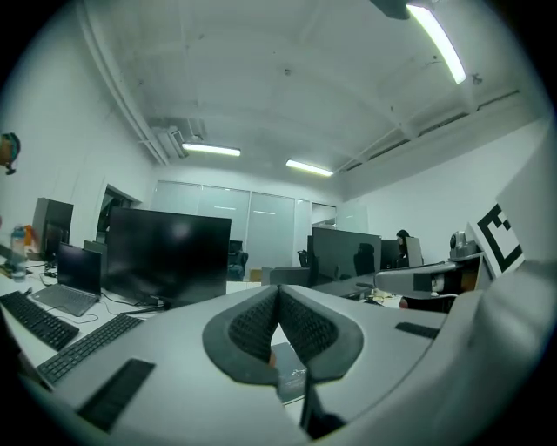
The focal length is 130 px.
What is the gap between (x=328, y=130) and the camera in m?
2.743

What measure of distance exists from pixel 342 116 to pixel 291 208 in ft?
8.640

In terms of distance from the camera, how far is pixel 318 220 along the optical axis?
406.4cm

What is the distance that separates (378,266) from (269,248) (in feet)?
8.965

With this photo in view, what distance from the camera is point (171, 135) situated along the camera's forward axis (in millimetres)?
2192

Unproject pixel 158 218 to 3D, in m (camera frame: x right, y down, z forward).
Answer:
(-0.497, -0.008, 0.445)

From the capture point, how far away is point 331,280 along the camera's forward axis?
2.003ft

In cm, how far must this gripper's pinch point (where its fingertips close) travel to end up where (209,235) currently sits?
46.8

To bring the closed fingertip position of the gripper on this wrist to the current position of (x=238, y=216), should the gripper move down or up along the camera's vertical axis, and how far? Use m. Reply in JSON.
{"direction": "up", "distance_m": 0.148}

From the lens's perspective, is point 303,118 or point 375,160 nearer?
point 303,118

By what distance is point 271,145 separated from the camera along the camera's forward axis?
3.490 metres

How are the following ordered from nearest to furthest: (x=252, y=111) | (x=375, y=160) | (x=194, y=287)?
(x=194, y=287) < (x=252, y=111) < (x=375, y=160)

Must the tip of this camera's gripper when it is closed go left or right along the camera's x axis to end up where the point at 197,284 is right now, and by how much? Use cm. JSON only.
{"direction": "left", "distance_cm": 32.6}

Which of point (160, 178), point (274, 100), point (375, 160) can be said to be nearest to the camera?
point (274, 100)

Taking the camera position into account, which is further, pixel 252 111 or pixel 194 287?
pixel 252 111

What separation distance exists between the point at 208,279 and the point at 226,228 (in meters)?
0.215

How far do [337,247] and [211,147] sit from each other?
9.743 feet

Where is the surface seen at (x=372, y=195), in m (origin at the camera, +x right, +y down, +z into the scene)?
(2.717, -0.706, 3.288)

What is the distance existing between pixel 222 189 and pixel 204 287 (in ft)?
10.522

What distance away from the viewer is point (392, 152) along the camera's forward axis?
8.871 ft

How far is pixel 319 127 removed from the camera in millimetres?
2713

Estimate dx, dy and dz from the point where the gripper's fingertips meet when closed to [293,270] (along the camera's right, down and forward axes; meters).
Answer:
(0.078, 0.219, 0.579)

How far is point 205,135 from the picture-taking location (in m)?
3.021

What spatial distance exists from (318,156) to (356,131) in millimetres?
1367

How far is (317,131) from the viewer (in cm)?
283.4

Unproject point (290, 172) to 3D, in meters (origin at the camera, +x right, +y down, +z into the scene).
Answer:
(0.388, -1.507, 3.993)
